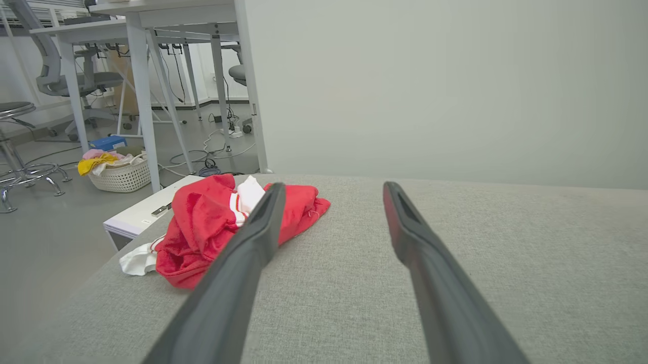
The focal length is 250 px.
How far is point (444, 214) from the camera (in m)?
0.36
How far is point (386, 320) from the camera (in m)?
0.23
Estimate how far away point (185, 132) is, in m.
2.14
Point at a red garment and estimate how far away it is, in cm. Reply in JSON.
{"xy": [203, 228], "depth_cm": 24.5}
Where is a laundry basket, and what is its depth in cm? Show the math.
Location: (122, 178)
Edge pixels: (117, 166), (125, 193)
Span in pixels = sqrt((125 - 117)^2 + (193 - 166)^2) = 28 px
True span ≈ 13.6 cm
Depth = focal length * true span / span in pixels = 250 * 13.6 / 28 = 121.4 cm
